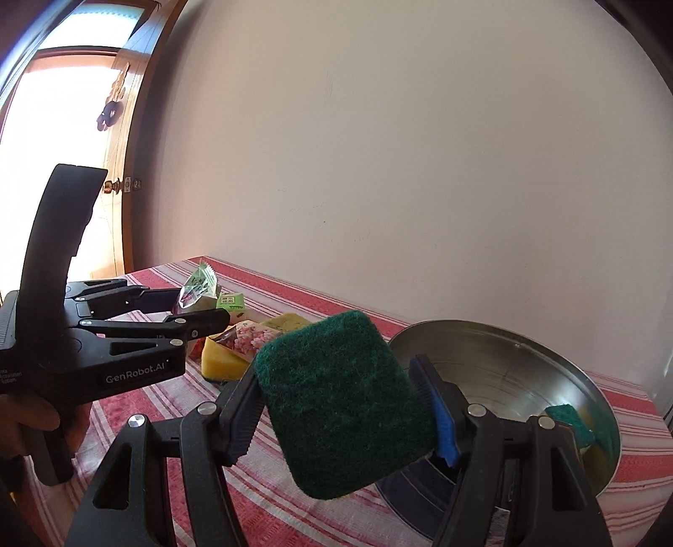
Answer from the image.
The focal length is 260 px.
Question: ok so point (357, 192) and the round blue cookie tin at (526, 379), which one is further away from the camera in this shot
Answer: point (357, 192)

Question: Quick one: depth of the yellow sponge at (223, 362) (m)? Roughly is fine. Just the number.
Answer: 0.21

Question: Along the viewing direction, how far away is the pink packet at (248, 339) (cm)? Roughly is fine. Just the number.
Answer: 22

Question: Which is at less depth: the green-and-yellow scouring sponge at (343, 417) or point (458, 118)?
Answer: green-and-yellow scouring sponge at (343, 417)

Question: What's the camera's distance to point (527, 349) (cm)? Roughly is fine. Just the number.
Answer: 22

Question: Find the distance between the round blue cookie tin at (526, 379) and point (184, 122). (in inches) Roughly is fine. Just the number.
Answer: 36

